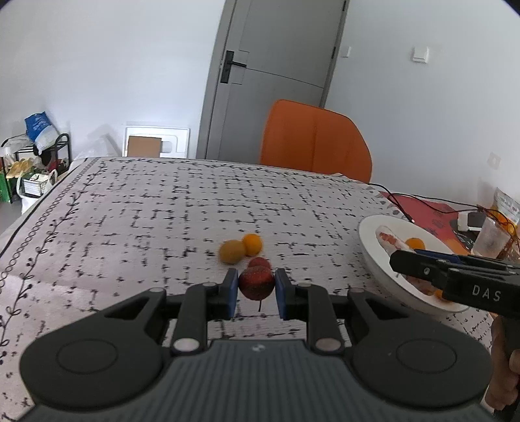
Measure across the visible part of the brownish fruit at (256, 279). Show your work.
Physical size ≈ 2.0 cm
Edge pixels: (256, 266), (256, 300)
Size in pixels = 300 - 266 = 34 px
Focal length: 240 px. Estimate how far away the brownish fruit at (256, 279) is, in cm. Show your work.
Depth = focal length * physical size / size in pixels = 240 * 2.0 / 34 = 14.1 cm
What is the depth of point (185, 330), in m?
0.065
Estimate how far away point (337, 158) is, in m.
0.858
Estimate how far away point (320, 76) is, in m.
1.546
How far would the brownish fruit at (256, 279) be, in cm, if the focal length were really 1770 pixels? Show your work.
Depth = focal length * physical size / size in pixels = 1770 * 2.0 / 34 = 104.1 cm
